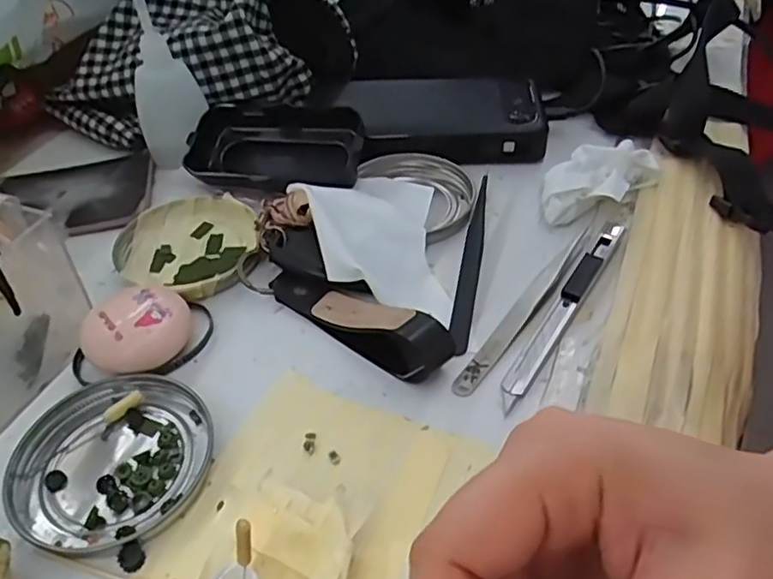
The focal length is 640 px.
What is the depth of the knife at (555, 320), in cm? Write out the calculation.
Edges: (620, 223), (502, 408)
Real size across the view ~ 10.8 cm
Size in pixels = sqrt((620 - 502)**2 + (408 - 223)**2) = 219 px
Distance from the camera = focal length * real size / size in pixels = 640 * 10.8 / 219 = 31.6 cm
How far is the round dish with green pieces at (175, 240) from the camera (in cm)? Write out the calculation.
Edges: (112, 247), (255, 247)
Real size across the view ~ 8.0 cm
Size in pixels = 255 - 112 = 143 px
Distance from the camera = focal length * real size / size in pixels = 640 * 8.0 / 143 = 35.8 cm
